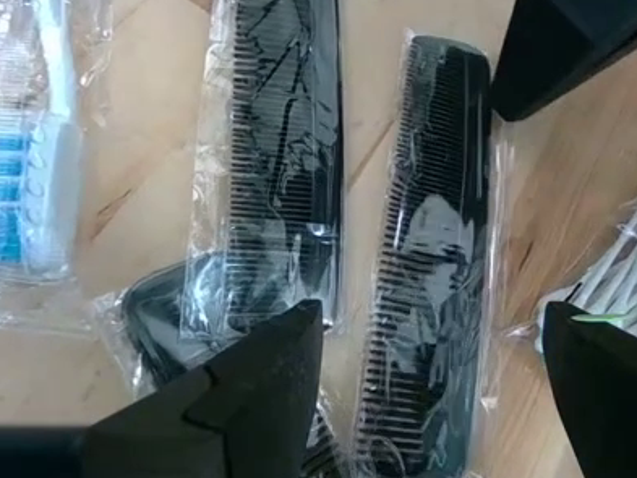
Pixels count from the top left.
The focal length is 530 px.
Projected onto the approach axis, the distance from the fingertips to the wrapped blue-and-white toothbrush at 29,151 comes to 0.9 in.
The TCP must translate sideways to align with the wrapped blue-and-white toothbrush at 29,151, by 3.6 in to the left.
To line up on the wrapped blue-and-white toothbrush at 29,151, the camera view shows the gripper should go up.
